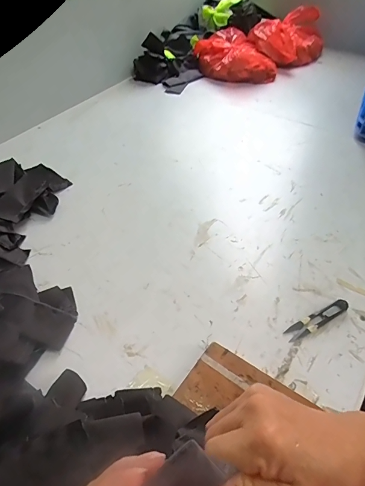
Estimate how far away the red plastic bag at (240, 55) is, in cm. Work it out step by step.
Edge pixels: (193, 54), (270, 58)
Actual span ≈ 23.2 cm
Apparent span = √((270 − 193)² + (58 − 54)²) = 77 px
Focal length ≈ 350 px
Distance from the camera = focal length × actual span / apparent span = 350 × 23.2 / 77 = 105.5 cm
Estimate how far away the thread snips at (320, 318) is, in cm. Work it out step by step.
Edge pixels: (284, 334), (345, 300)
Actual span ≈ 9.5 cm
Apparent span = √((345 − 284)² + (334 − 300)²) = 70 px
Distance from the camera = focal length × actual span / apparent span = 350 × 9.5 / 70 = 47.5 cm
